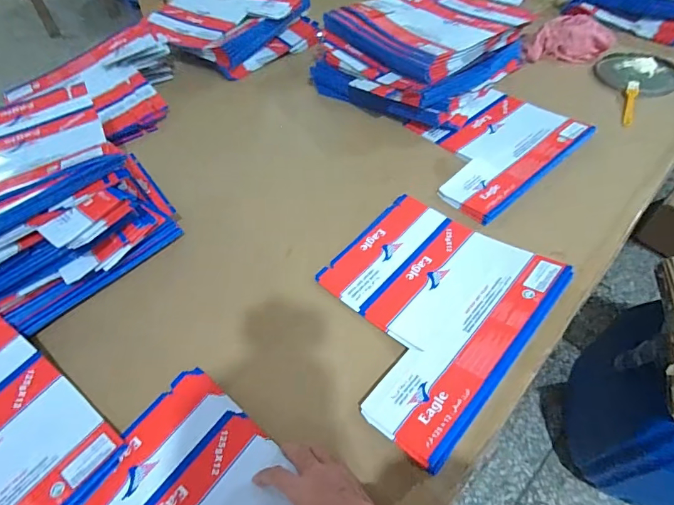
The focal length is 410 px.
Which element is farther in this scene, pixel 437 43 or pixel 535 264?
pixel 437 43

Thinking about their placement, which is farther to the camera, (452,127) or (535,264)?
(452,127)

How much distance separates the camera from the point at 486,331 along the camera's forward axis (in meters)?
0.55

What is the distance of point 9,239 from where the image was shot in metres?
0.53

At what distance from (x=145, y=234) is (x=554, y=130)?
0.80 metres

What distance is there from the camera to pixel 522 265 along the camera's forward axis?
0.62 m

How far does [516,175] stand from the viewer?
76.3 cm

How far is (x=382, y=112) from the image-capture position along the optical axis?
3.005ft

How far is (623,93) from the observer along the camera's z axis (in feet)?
3.08

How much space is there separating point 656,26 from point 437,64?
0.74 m

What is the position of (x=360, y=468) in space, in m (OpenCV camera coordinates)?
(0.027, 0.256, 0.485)

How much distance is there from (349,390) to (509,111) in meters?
0.72

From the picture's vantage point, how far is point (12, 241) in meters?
0.54

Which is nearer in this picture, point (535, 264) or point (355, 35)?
point (535, 264)

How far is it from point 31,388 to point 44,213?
24.2cm

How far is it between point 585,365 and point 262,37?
1.30 meters

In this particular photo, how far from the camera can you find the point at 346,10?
96.9cm

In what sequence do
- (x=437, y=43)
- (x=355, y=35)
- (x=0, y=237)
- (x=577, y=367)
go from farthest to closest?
(x=577, y=367) > (x=355, y=35) > (x=437, y=43) > (x=0, y=237)

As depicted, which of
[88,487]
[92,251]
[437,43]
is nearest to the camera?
[88,487]

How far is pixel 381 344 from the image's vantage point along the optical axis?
0.57 m

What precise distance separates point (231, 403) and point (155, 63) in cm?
93.1

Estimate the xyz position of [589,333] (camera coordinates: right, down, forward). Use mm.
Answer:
(838, 270, 1397)

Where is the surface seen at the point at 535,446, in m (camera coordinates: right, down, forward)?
(0.559, 0.548, 1.180)
